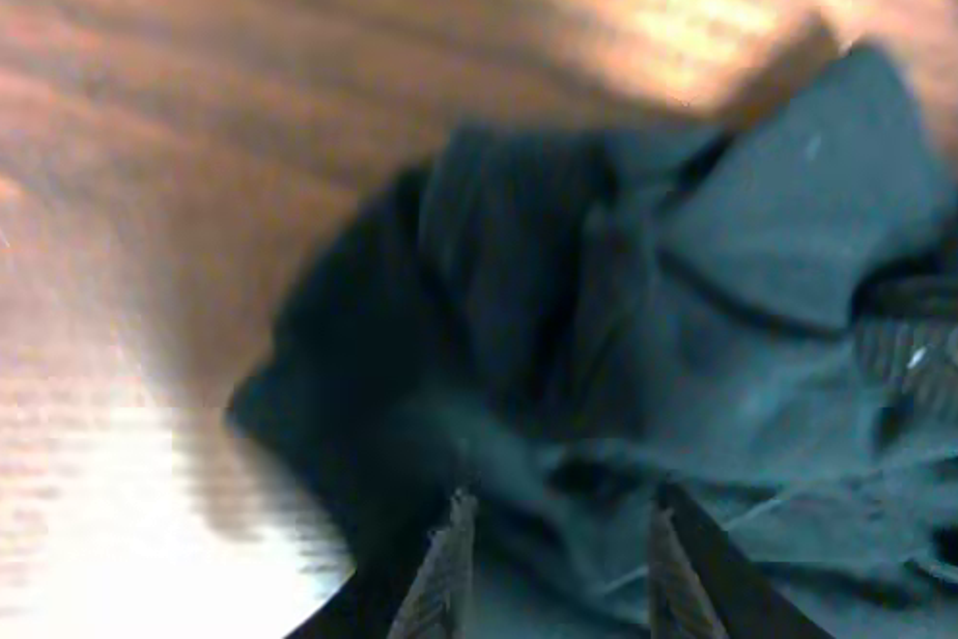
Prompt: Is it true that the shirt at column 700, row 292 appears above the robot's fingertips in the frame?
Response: yes

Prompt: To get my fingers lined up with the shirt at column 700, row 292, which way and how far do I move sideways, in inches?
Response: 1.4 in right

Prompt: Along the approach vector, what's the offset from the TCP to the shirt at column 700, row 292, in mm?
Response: 55 mm

